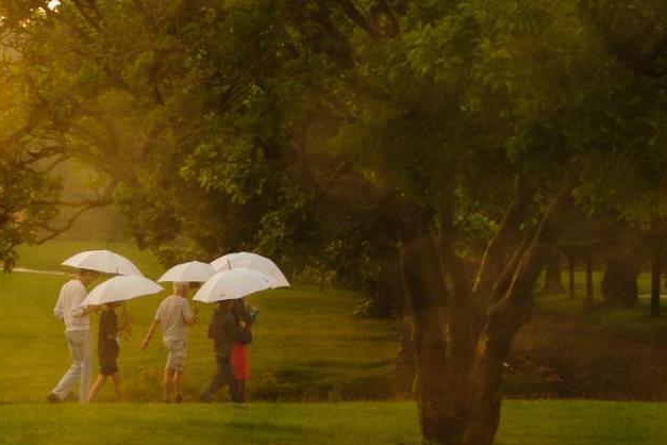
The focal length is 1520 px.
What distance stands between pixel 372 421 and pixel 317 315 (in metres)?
23.8

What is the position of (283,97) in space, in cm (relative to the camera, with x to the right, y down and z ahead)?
(-45, -113, 1381)

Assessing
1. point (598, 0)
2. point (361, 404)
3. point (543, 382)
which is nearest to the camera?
point (598, 0)

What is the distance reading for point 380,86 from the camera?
1314 centimetres

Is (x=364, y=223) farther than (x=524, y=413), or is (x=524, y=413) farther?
(x=364, y=223)

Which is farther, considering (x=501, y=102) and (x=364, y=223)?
(x=364, y=223)

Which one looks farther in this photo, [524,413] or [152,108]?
[524,413]

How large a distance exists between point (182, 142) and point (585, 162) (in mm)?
4401

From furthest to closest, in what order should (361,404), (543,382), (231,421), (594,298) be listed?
(594,298), (543,382), (361,404), (231,421)

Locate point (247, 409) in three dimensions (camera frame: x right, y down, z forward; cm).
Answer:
(-102, 221, 1796)

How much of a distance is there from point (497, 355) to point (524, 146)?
12.4ft

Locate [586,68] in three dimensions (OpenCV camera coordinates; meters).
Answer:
(1.88, -1.14, 11.54)

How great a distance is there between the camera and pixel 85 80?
1411 cm

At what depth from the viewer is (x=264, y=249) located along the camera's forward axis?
1973 cm

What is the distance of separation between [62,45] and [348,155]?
3047 millimetres

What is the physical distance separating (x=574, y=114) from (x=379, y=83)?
7.34 ft

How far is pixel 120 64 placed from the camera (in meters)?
14.3

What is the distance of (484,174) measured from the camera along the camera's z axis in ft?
41.9

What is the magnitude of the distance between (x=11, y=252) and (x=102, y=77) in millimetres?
2231

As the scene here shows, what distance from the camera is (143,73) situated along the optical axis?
14.2 meters

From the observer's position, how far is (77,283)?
2011 centimetres

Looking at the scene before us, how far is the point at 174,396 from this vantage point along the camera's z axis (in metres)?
21.0

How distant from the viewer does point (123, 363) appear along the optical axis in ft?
93.1
